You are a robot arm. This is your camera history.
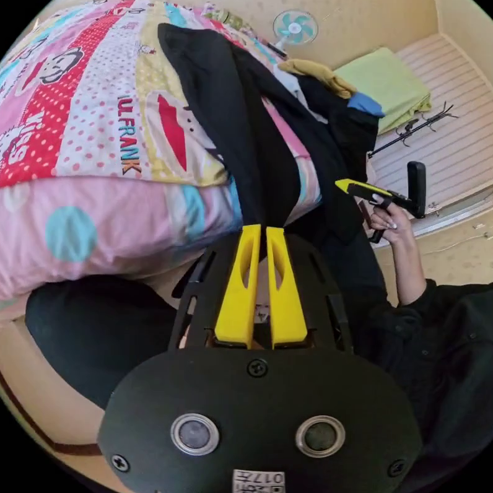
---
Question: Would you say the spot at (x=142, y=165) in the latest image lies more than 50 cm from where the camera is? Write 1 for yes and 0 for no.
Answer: 0

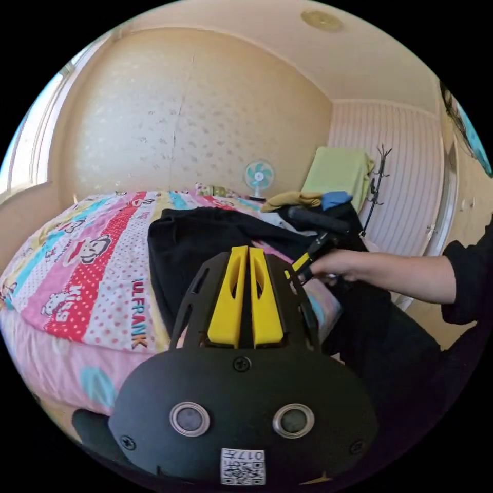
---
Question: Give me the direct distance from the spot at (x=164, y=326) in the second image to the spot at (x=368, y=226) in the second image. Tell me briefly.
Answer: ~257.1 cm

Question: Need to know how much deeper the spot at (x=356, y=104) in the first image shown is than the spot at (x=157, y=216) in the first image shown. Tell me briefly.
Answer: Something like 32.7 cm.

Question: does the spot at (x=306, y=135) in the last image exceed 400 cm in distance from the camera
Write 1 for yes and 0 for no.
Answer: 0

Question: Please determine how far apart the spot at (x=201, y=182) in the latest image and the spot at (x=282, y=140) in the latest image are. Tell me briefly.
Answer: About 135.6 cm apart.

